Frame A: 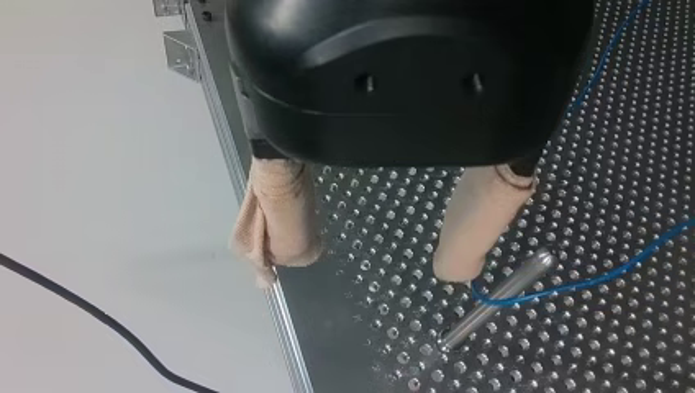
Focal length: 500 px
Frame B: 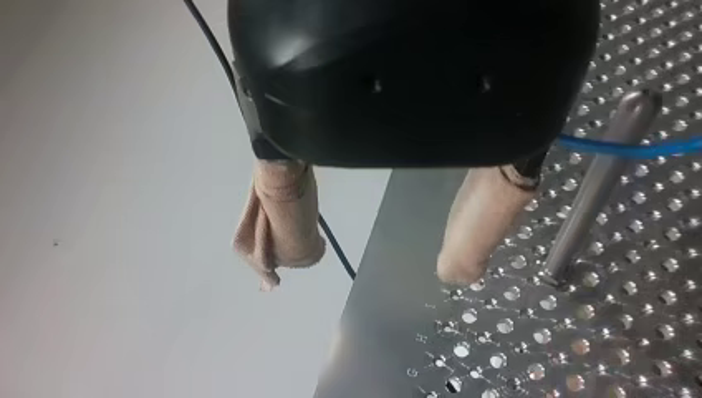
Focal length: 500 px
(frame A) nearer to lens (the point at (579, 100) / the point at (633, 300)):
point at (633, 300)
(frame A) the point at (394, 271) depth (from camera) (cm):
41.3
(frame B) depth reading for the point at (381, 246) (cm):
32.0
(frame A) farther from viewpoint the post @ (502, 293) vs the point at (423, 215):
point at (423, 215)
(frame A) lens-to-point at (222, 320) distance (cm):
37.7
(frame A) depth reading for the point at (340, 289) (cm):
39.6
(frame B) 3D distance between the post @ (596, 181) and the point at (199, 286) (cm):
99.8
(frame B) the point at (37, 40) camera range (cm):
152.8
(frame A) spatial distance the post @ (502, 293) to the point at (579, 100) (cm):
37.0
